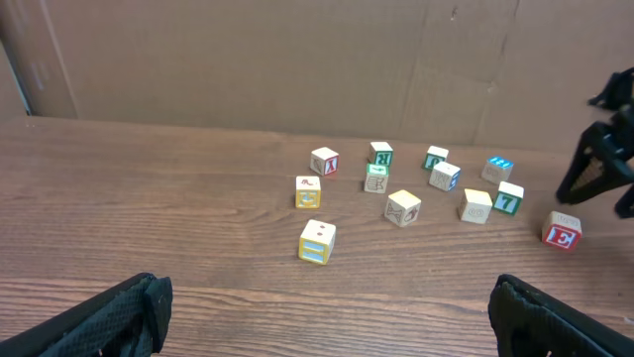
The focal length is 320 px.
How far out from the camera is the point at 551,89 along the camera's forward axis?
0.58 meters

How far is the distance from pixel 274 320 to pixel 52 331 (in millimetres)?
227

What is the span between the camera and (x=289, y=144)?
57.7cm

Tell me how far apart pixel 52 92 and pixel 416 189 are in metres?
0.72

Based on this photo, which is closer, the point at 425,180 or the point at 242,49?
the point at 425,180

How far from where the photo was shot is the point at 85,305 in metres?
0.07

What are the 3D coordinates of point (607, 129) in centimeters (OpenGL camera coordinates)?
(28.6, 5.0, -31.5)

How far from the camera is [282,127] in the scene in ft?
2.11

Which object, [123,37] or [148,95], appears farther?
[148,95]

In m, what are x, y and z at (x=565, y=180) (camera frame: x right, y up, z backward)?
(0.273, -0.002, -0.353)

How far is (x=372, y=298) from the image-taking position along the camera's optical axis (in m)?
0.30

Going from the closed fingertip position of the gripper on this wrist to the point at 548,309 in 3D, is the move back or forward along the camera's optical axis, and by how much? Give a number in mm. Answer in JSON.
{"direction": "back", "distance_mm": 25}

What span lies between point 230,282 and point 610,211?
0.53m

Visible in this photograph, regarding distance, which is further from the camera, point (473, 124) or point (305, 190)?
point (473, 124)

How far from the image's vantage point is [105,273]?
0.30 metres

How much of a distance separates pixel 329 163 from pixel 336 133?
0.582ft

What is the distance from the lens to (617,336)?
0.06m

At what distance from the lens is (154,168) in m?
0.47

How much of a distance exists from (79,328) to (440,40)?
607mm

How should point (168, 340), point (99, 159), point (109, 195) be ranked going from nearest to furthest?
1. point (168, 340)
2. point (109, 195)
3. point (99, 159)

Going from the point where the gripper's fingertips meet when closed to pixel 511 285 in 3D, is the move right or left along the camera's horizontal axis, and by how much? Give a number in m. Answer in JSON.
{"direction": "right", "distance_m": 0.051}

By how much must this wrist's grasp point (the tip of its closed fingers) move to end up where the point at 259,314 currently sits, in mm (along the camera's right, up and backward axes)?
(-50, -82, -179)

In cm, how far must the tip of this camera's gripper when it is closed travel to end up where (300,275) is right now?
23.0

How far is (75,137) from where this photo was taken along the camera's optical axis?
543mm

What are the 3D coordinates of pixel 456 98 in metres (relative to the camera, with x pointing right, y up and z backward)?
(0.255, 0.150, -0.595)

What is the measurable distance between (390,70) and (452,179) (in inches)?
9.22

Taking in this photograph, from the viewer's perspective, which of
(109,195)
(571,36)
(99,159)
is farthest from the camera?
(571,36)
